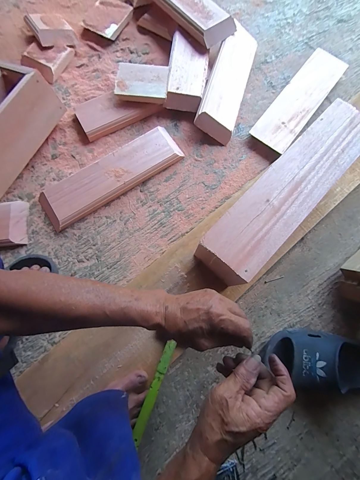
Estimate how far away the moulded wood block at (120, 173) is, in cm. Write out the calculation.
Endpoints: (46, 213), (173, 139)
Actual span ≈ 38.8 cm
Apparent span = √((173 - 46)² + (213 - 139)²) = 147 px
Focal length ≈ 220 px
Depth = focal length · actual span / apparent span = 220 · 38.8 / 147 = 58.1 cm
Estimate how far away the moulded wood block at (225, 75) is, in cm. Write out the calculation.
Endpoints: (245, 29), (209, 135)
Actual span ≈ 31.9 cm
Apparent span = √((245 - 209)² + (135 - 29)²) = 112 px
Depth = focal length · actual span / apparent span = 220 · 31.9 / 112 = 62.7 cm
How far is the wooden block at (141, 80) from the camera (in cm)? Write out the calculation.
Endpoints: (115, 80), (166, 85)
Actual span ≈ 14.3 cm
Apparent span = √((166 - 115)² + (85 - 80)²) = 51 px
Depth = focal length · actual span / apparent span = 220 · 14.3 / 51 = 61.7 cm
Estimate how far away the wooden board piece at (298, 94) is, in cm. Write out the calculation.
Endpoints: (333, 56), (265, 144)
Actual span ≈ 33.1 cm
Apparent span = √((333 - 265)² + (144 - 56)²) = 111 px
Depth = focal length · actual span / apparent span = 220 · 33.1 / 111 = 65.6 cm
